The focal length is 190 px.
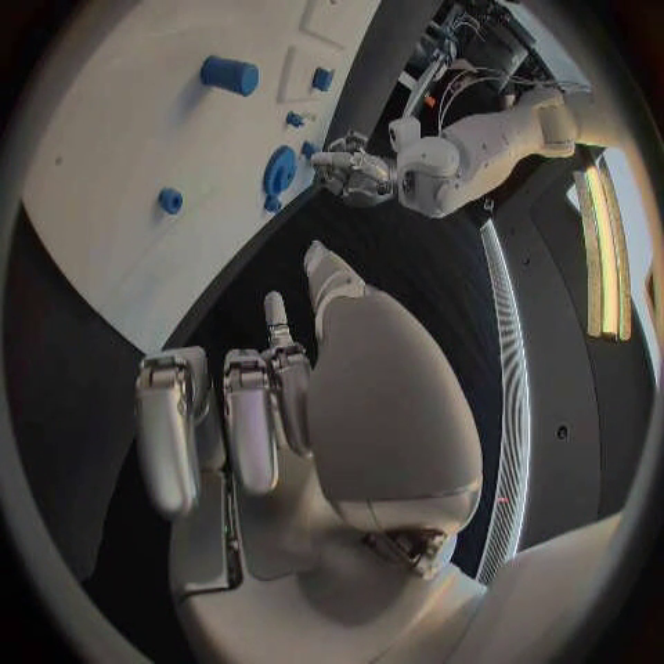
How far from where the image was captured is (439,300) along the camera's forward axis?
102.1 centimetres

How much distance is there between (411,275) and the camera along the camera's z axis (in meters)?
0.988

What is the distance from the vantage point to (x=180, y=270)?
0.499 feet

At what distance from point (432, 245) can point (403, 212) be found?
11.23 inches

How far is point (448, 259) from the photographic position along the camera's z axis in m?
1.200

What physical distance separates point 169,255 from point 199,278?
67 mm

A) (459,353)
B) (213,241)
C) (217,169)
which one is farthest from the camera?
(459,353)

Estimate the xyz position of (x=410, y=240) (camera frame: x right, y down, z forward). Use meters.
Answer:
(0.536, -0.475, 1.079)

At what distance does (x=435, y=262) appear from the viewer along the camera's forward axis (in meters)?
1.116

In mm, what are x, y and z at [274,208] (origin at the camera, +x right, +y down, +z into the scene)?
(-80, -149, 249)

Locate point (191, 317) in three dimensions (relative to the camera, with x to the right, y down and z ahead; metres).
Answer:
(-0.193, -0.016, 0.222)

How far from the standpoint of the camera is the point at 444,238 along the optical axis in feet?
4.164

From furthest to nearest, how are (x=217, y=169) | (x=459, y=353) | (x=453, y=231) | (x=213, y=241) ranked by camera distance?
(x=453, y=231) > (x=459, y=353) > (x=213, y=241) > (x=217, y=169)

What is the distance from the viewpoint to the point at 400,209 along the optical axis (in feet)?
3.741

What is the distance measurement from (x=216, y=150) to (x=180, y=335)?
0.197m

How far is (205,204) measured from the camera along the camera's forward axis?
0.455ft

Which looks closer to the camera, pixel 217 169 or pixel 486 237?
pixel 217 169

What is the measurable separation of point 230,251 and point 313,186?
0.898 feet

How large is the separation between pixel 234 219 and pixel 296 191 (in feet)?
0.564

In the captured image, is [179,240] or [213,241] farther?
[213,241]

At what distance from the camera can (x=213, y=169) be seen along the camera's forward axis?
0.403 feet

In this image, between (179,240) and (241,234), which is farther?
(241,234)

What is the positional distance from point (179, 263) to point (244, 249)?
0.145 metres
